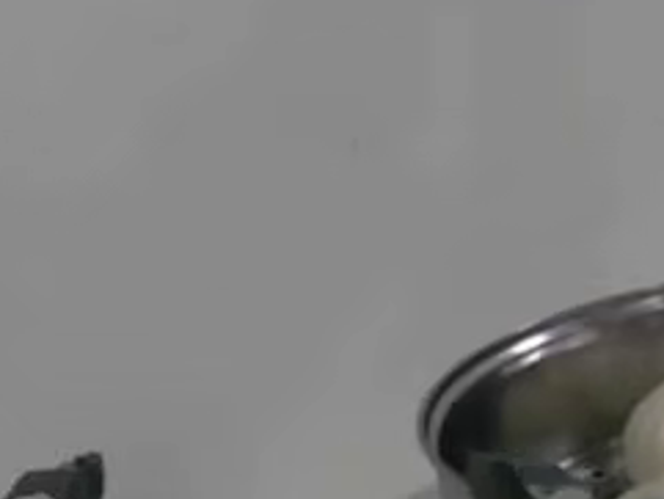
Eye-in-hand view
**Of the spot at pixel (334, 194) and the steamer at (563, 362), which lies nearer to the camera?**
It's the steamer at (563, 362).

**Of the spot at pixel (527, 392) and the spot at pixel (130, 216), which lies nearer to the camera?**
It's the spot at pixel (527, 392).

**How far apart are the steamer at (563, 362) and the spot at pixel (588, 183) in real space, point to point?**
My estimate is 10.4 inches.

**Can you tell how far the spot at pixel (588, 183) is from the camera?**
It's 27.4 inches away.

